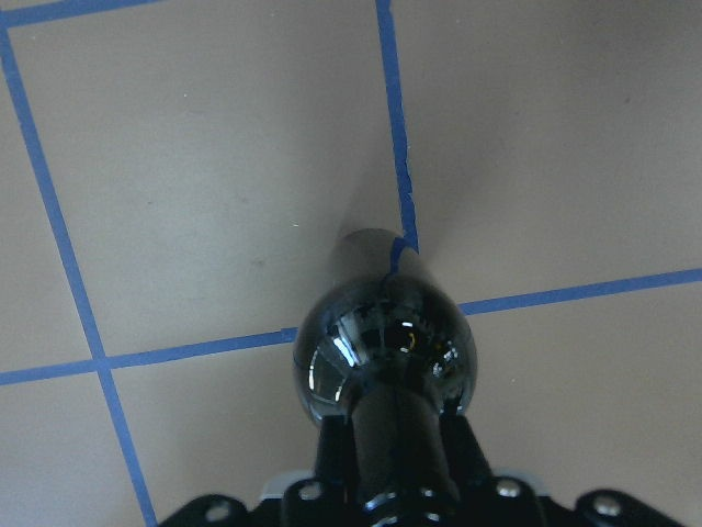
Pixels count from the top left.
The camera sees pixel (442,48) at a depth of 12.8 in.
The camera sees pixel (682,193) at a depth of 13.9 in.
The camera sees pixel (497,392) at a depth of 15.5 in.
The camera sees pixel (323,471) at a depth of 4.9 in.
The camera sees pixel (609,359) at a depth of 15.3 in.
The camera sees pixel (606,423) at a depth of 15.9 in.
